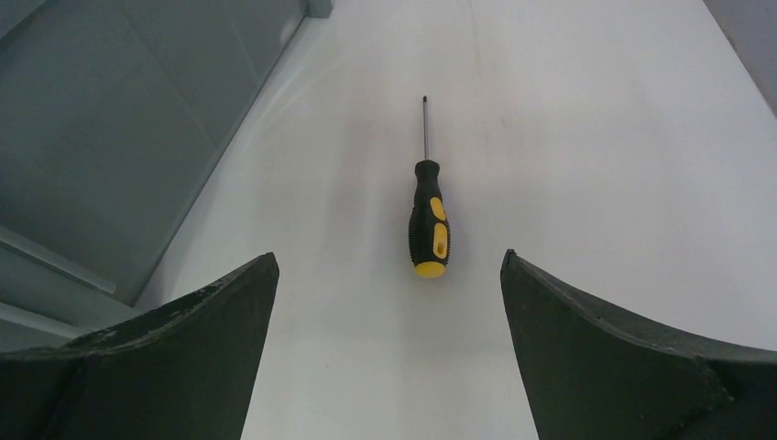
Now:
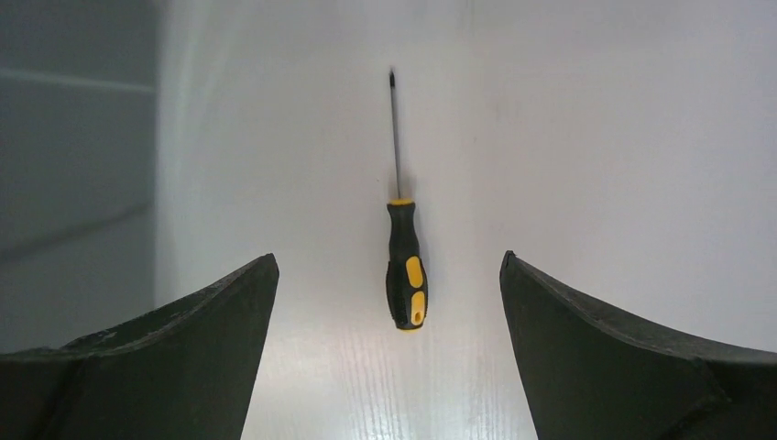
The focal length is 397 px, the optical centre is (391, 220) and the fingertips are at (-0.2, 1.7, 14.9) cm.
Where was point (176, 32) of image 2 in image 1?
[284, 73]
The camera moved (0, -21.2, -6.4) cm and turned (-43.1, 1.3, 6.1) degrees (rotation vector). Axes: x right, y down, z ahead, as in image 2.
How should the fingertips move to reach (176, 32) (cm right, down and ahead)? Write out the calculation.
Same point in image 1: (284, 73)
Lens distortion: small
Corrected for the turn = (284, 73) rotated by (43.1, -1.3, -6.1) degrees = (95, -539)
Disparity in y = -539 - 32 = -571 px
Pixels from centre = -539 - 220 = -759 px
Depth = (focal length * move down - pixels from centre * move ahead) / disparity = (397 * (-21.2) - (-759) * (-6.4)) / (-571) = (-8416.4 - 4857.6) / (-571) = -13274 / (-571) = 23.2 cm
Right of the camera: about -12.7 cm
Down from the camera: about -11.2 cm
Offset = (right, down, depth) - fingertips = (-12.7, -11.2, 23.2) - (-0.2, 1.7, 14.9) = (-12.5, -12.9, 8.3) cm
Is that point where the fingertips would close? no
